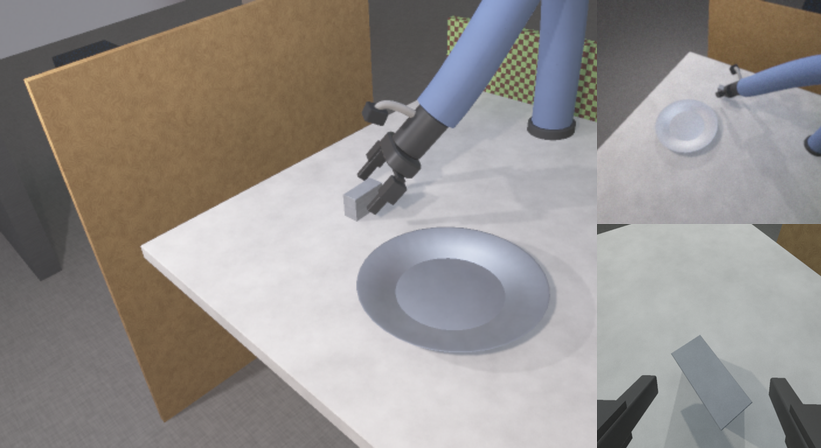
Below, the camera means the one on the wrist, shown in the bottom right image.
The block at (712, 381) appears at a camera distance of 11.5cm.
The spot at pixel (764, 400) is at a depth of 14.7cm.
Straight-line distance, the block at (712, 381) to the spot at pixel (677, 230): 28.9cm.
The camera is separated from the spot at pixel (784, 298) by 19.9cm.
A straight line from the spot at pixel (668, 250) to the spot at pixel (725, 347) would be 19.4cm long.
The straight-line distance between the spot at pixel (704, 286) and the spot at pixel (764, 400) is 16.5cm.
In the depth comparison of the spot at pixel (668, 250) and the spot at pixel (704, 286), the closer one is the spot at pixel (704, 286).
